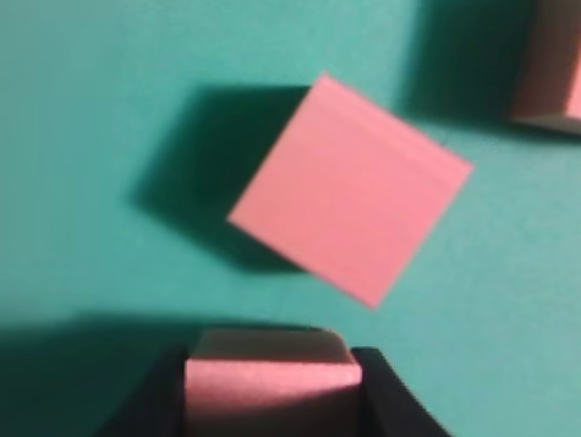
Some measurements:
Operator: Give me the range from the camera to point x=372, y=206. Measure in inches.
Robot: 4 inches
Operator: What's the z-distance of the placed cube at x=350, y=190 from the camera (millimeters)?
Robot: 102 millimeters
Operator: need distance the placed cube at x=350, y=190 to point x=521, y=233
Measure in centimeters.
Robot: 5 centimeters
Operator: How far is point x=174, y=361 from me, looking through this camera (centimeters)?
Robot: 11 centimeters
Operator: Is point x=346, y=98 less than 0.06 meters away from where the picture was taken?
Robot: No
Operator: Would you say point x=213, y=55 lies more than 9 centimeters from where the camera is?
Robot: Yes
